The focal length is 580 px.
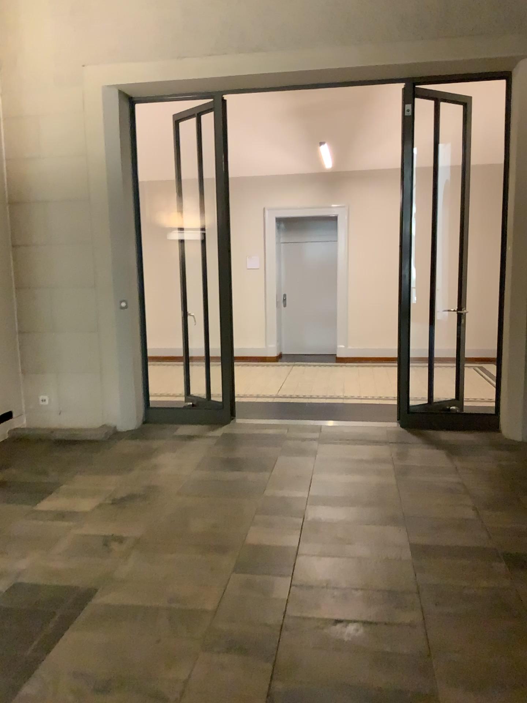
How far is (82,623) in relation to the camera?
8.38ft

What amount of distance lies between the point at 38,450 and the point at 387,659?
3.56 meters

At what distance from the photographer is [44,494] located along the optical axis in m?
4.00

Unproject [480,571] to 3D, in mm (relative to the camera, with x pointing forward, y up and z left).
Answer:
(2871, -1118, -1072)

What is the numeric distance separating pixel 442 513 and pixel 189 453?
82.6 inches

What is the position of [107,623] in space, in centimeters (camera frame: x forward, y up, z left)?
(255, -122, 68)

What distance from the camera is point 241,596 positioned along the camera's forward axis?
272 cm

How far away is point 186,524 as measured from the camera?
137 inches

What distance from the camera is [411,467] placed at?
14.2ft

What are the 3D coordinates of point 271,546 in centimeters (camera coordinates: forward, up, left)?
(319, -111, -5)

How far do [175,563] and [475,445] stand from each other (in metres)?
2.82

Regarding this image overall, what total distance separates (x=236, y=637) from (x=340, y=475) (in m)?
1.93

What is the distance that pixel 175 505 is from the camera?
376 centimetres

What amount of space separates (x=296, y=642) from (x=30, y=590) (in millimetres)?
1335

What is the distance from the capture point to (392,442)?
494 centimetres

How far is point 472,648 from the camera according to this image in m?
2.31

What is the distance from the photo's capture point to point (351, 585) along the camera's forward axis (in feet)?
9.13
